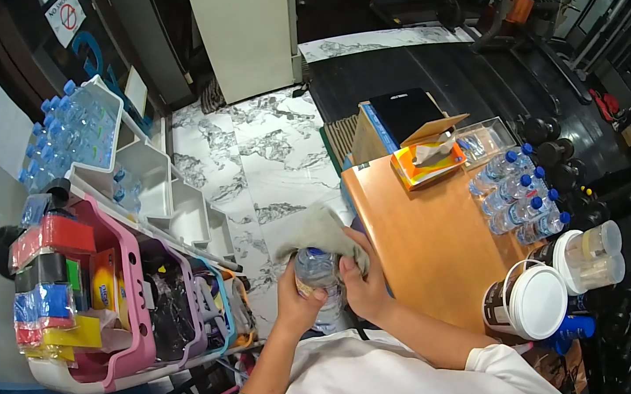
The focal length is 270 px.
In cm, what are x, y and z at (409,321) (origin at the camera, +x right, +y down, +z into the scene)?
(12.5, 17.3, 32.7)

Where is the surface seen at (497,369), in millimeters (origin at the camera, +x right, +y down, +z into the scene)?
(224, 222, 232)

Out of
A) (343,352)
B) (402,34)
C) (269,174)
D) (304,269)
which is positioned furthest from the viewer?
(402,34)

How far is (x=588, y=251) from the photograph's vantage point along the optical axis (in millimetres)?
392

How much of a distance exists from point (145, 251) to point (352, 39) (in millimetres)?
2288

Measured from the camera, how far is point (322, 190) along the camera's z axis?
162.3cm

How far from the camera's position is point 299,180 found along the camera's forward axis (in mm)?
1643

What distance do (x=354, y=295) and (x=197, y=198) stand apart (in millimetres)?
1014

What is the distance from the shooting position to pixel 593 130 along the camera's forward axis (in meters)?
1.73

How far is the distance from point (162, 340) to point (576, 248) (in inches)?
45.83

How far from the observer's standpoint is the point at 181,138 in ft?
5.88

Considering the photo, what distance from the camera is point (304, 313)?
34.2 centimetres

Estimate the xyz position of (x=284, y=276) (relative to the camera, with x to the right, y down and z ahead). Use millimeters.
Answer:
(-46, 113, 377)

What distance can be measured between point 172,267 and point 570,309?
119.6 cm

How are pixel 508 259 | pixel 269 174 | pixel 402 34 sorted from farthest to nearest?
pixel 402 34
pixel 269 174
pixel 508 259

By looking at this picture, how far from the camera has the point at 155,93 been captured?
160.2cm

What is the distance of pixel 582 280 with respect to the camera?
428 mm

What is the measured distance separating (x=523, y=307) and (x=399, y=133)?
2.307ft

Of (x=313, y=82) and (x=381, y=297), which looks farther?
(x=313, y=82)

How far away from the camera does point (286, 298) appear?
36.5 cm

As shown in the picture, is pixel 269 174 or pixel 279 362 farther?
pixel 269 174

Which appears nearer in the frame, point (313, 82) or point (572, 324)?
point (572, 324)

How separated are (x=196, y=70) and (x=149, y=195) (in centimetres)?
170.1
